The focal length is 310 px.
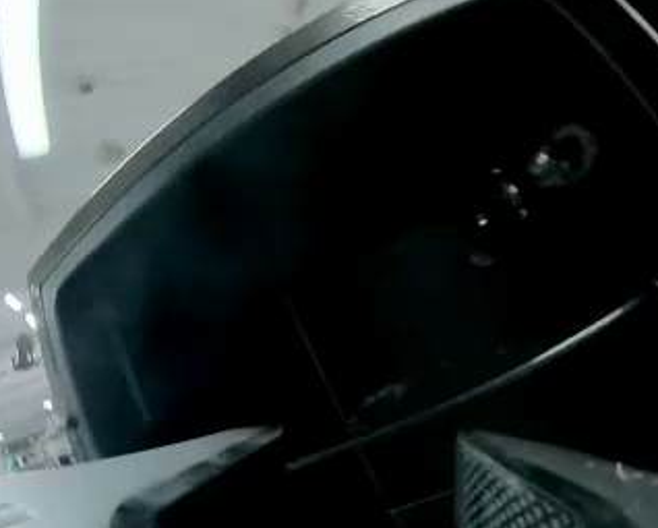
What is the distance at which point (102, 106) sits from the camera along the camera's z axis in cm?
176.1

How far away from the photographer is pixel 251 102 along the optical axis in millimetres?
130

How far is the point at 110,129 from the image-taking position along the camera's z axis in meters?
1.96

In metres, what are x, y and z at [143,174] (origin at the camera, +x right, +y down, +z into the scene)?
(-0.094, -0.045, 0.145)

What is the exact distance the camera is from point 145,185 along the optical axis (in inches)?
5.77

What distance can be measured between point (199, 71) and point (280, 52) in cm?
234.9

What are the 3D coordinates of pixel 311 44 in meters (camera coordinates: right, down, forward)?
(-0.009, -0.095, 0.120)

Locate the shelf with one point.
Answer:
(545, 355)

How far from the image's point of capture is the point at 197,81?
78.55 inches

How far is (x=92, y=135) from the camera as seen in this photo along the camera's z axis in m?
1.91

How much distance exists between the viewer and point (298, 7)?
1765 millimetres

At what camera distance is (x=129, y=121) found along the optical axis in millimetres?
1993
